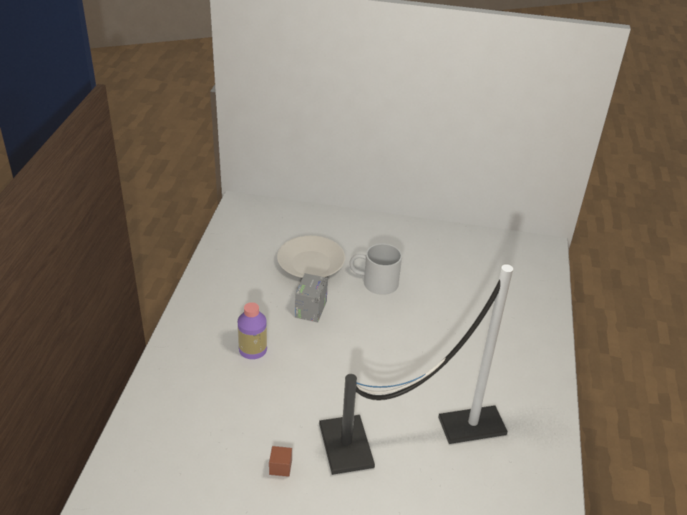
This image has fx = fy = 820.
How far off is the plate at x=310, y=256 from whoever took this picture? Measure in m. Format: JSON
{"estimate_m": 1.95}

What depth does the camera see the block at x=280, y=460 at? Measure in m. Format: JSON
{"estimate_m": 1.45}

If you measured from the camera, would point x=347, y=385 or the mug at x=379, y=274 be closer? Format: JSON
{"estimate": "point x=347, y=385"}

What's the depth of the box at x=310, y=297 in this frame? Measure in m. Format: JSON
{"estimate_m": 1.74}

